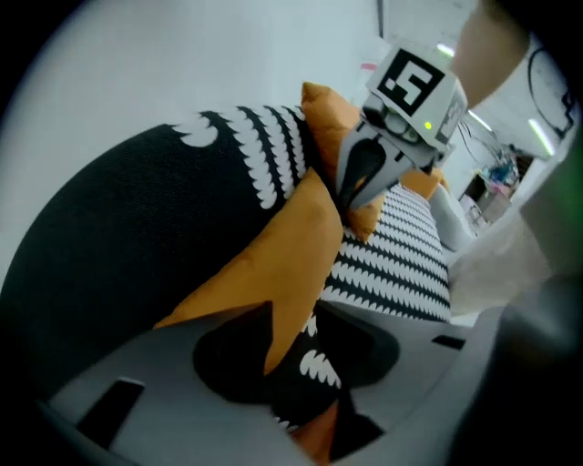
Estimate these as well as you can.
Prompt: Could you estimate how far the spot at pixel (x=377, y=281) is from the camera?
a: 11.5in
b: 7.0in
Response: a: 11.5in

Prompt: Could you estimate how far the spot at pixel (x=407, y=225) is from the camera?
a: 7.8in
b: 16.8in
c: 36.6in
d: 79.4in
Response: b: 16.8in

Prompt: Could you estimate how far the spot at pixel (x=360, y=153) is from the camera?
a: 0.8in
b: 1.6in
c: 3.3in
d: 6.6in
Response: d: 6.6in

Prompt: Could you estimate how far the spot at pixel (x=322, y=359) is from the camera?
a: 7.8in
b: 5.4in
c: 15.9in
d: 11.1in
Response: a: 7.8in

Prompt: Could you estimate how far the spot at pixel (x=340, y=266) is from the camera?
a: 19.2in
b: 12.6in
Response: b: 12.6in

